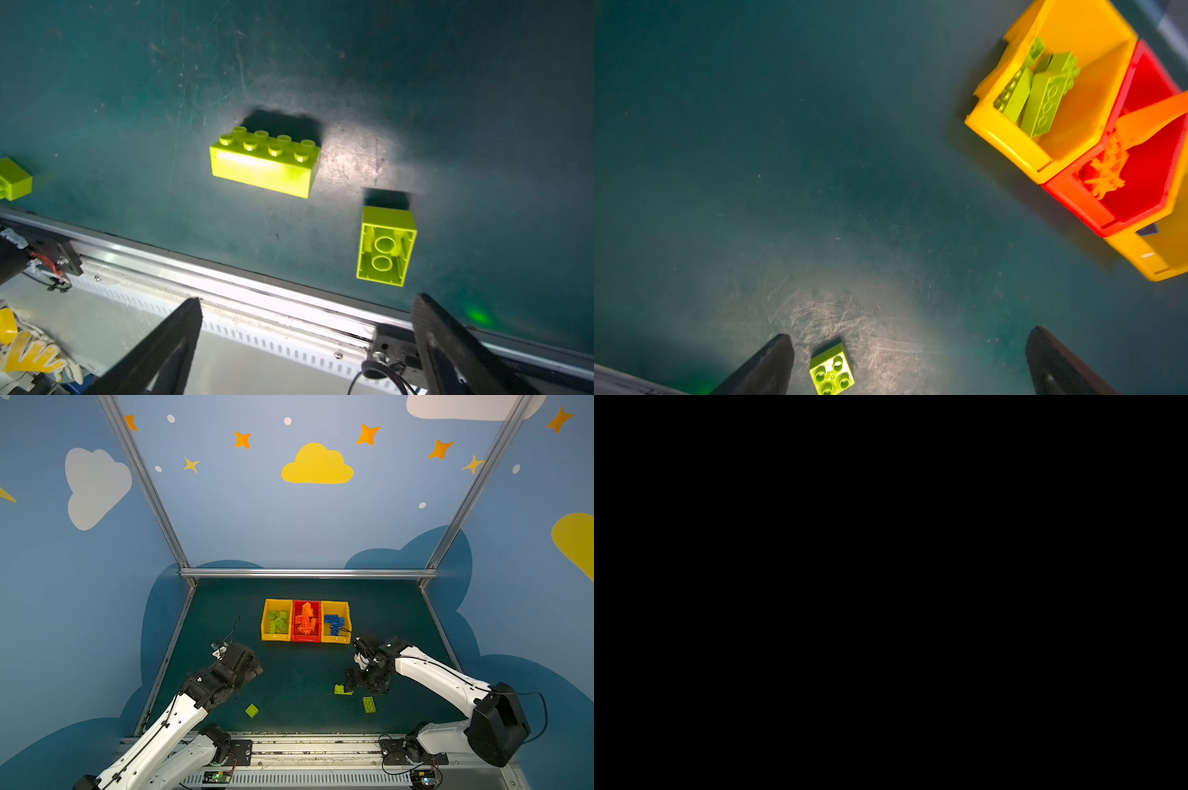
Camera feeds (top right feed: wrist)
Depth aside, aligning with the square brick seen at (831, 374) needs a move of 0.065 m to the left and 0.132 m down.
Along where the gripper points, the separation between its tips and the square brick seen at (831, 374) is 0.061 m.
